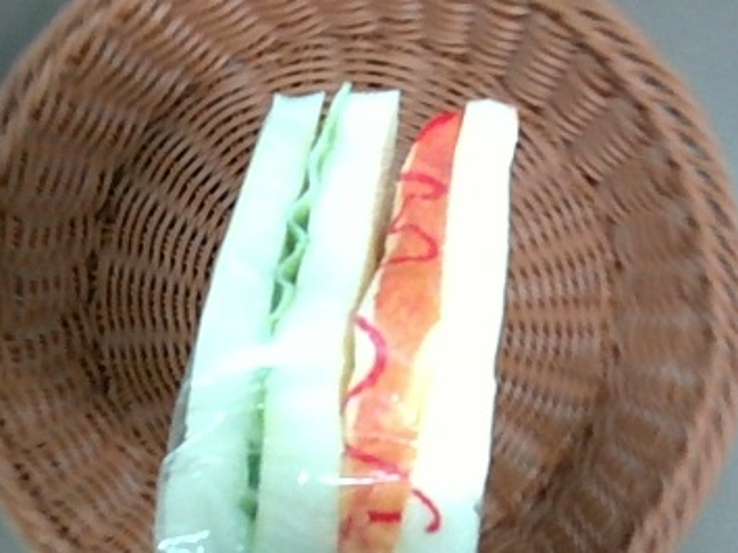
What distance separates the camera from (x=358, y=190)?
0.14 meters

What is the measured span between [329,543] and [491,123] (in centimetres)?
8.2

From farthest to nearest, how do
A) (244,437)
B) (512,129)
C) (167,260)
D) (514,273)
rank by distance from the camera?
(167,260) → (514,273) → (512,129) → (244,437)

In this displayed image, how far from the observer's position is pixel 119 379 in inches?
13.73

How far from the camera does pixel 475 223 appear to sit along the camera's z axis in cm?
13.6

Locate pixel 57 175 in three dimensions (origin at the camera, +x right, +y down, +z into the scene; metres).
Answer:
(-0.118, -0.038, 0.316)

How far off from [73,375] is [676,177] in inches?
9.77

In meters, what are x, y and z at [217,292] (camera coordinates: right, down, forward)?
(-0.024, 0.003, 0.131)

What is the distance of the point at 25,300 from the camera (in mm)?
322

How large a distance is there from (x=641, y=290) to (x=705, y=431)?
0.06 meters

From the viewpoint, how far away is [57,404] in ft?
1.09

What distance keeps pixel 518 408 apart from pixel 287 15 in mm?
180

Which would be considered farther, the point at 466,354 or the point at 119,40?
the point at 119,40

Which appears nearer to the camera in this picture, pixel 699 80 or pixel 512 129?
pixel 512 129

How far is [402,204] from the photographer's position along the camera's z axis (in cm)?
14.0

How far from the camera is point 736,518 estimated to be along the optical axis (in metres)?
0.34

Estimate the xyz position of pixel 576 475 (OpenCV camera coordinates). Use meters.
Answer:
(0.085, 0.081, 0.324)

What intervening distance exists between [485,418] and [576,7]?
194mm

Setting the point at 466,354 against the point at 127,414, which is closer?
the point at 466,354

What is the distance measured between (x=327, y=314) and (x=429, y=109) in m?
0.21

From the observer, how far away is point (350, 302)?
12.7 centimetres

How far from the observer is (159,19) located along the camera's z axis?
29.5cm

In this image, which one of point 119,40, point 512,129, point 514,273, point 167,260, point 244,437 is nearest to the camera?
point 244,437
